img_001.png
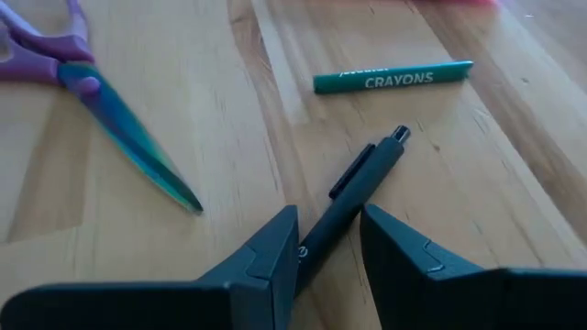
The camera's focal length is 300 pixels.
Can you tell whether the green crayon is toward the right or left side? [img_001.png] right
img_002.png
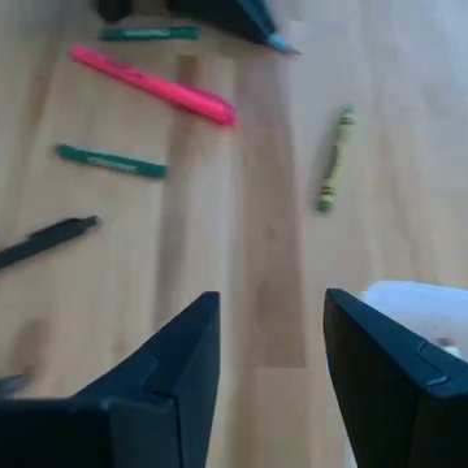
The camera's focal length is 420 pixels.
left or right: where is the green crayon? left
